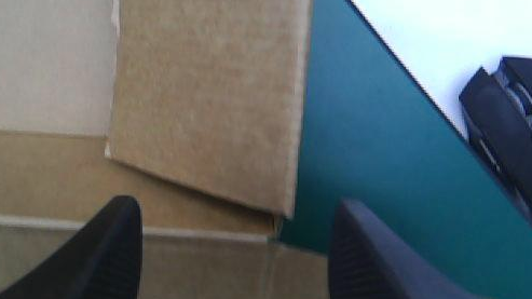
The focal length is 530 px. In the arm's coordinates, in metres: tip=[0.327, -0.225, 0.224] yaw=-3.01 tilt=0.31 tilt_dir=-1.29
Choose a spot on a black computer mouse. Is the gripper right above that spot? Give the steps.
Black computer mouse: at (522, 137)
Going straight down, the gripper lands at: (244, 143)
Error right in the picture ≈ 0.160 m
Error up in the picture ≈ 0.002 m
Picture right, in the arm's axes = (cos(yaw), sin(yaw)) = (cos(-3.01), sin(-3.01)) = (-0.991, -0.131)
Picture up, in the arm's axes = (-sin(yaw), cos(yaw)) = (0.131, -0.991)
Move = error right * picture right + error up * picture up = 0.160 * (-0.991, -0.131) + 0.002 * (0.131, -0.991) = (-0.158, -0.023) m
Goal = tip + move = (0.327, -0.225) + (-0.158, -0.023) = (0.169, -0.248) m
Length of the move = sqrt((-0.158)^2 + (-0.023)^2) = 0.160 m
Lined up (within 0.02 m)? 0.160 >= 0.02, so no
